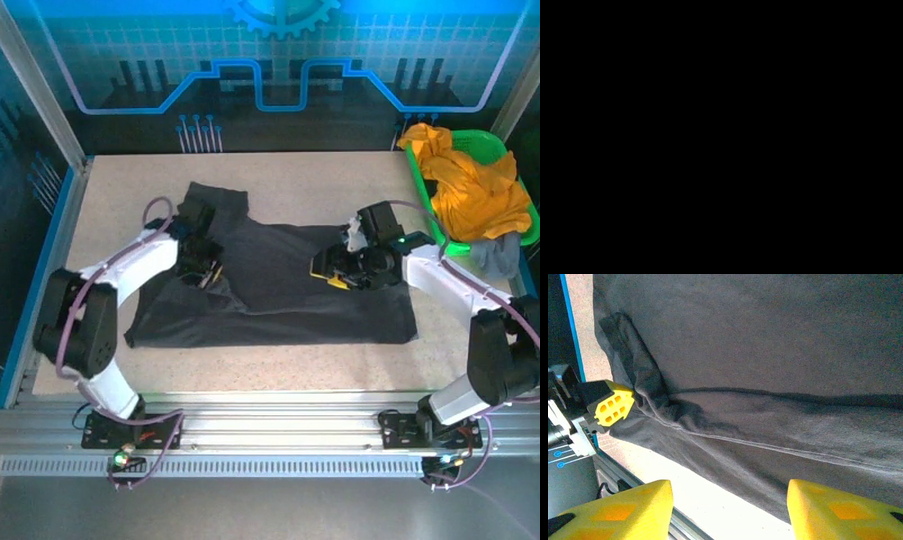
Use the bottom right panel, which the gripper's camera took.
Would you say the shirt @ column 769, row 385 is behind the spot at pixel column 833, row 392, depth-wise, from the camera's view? yes
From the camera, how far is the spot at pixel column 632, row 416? 399mm
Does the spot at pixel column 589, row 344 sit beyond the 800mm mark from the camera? no
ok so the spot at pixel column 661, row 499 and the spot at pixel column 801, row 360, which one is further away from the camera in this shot the spot at pixel column 801, row 360
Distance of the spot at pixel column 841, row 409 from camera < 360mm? yes
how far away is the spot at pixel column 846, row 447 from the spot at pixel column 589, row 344 561mm
